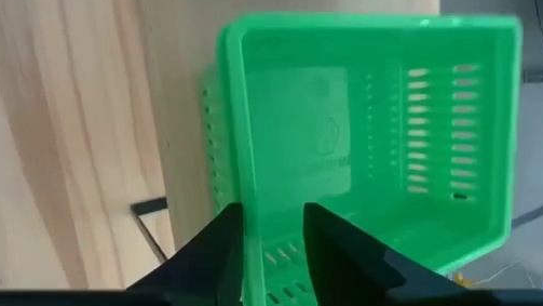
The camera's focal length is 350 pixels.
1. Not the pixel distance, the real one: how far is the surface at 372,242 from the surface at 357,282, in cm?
1.2 centimetres or so.
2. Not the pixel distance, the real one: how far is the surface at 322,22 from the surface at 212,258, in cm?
8.5 centimetres or so.
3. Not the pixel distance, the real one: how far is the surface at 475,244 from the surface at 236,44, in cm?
16.0 centimetres or so.
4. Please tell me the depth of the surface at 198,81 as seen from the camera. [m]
That's 0.161 metres.
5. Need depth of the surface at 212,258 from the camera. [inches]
Approximately 2.7 inches.
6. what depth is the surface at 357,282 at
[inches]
It's roughly 2.7 inches from the lens.
